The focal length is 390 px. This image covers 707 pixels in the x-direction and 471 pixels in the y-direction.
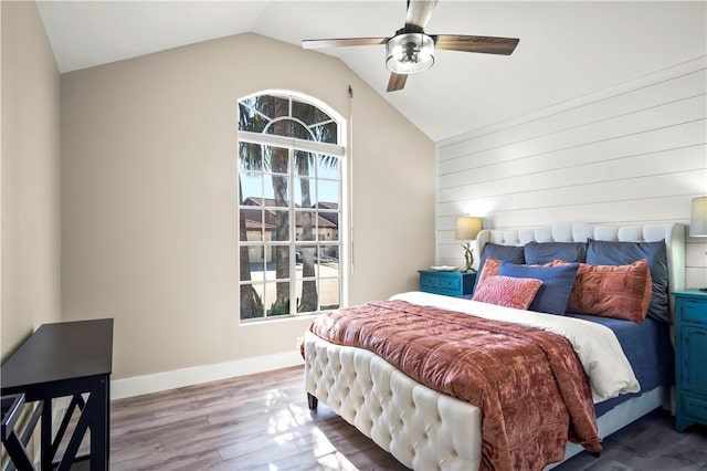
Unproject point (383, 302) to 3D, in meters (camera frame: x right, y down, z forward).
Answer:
(0.25, 0.55, 3.19)

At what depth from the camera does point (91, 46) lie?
9.26ft

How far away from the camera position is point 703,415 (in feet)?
8.14

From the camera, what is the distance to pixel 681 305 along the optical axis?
2.60m

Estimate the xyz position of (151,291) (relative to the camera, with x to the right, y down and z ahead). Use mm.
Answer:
(-1756, 486, 3381)

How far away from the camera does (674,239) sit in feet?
9.25

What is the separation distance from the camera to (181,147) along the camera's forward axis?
11.6 ft

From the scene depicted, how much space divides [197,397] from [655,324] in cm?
354

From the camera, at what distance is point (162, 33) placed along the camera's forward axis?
3082 mm

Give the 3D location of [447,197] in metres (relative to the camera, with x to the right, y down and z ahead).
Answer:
(1.20, -0.48, 4.91)

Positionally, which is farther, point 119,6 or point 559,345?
point 119,6

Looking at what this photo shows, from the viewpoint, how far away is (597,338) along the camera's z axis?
7.27 feet

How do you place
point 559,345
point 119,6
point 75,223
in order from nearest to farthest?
point 559,345 → point 119,6 → point 75,223

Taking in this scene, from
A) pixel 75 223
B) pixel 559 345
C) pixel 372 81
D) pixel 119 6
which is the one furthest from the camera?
pixel 372 81

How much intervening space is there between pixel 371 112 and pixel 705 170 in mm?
3127

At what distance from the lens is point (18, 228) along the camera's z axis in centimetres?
188

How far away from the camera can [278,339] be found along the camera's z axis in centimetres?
400

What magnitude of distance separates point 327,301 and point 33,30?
131 inches

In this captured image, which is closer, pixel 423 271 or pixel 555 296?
pixel 555 296

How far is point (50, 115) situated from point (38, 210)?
30.8 inches

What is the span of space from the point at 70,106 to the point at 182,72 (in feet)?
3.11

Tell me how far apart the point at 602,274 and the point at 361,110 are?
301cm

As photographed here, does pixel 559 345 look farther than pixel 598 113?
No
